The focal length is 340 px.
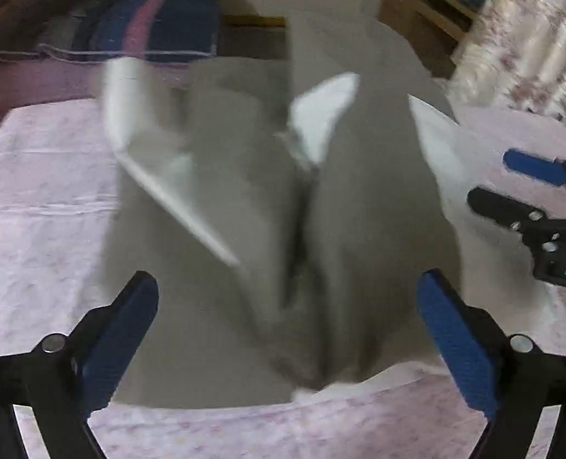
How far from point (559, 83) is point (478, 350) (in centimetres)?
77.5

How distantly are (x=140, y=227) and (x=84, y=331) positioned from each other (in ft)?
0.672

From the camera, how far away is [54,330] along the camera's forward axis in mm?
207

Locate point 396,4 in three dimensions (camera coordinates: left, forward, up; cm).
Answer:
(-66.5, 155.1, 127.5)

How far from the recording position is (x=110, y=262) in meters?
0.249

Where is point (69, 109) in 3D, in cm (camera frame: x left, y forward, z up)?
(27.5, 35.0, 14.3)

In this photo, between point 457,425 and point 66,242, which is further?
point 66,242

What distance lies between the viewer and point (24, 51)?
0.819 meters

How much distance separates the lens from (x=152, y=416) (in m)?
0.190

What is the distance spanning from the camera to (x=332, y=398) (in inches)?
8.45

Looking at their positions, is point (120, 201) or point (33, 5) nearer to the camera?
point (120, 201)

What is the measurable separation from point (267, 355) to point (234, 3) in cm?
251.9

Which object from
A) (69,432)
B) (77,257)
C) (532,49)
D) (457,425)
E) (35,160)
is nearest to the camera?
(69,432)

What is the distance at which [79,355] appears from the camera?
0.068 metres

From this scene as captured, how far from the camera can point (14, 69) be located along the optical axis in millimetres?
841

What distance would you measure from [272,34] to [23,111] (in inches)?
86.55

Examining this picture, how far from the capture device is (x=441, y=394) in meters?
0.219

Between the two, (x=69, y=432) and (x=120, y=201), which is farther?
(x=120, y=201)

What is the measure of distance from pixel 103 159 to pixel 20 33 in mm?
1215

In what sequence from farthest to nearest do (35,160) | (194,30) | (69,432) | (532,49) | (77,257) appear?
(194,30)
(532,49)
(35,160)
(77,257)
(69,432)

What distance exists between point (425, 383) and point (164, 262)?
0.221 m

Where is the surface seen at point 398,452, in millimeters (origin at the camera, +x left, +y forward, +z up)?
(-79, 192, -161)

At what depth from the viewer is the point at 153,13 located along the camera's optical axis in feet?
3.261
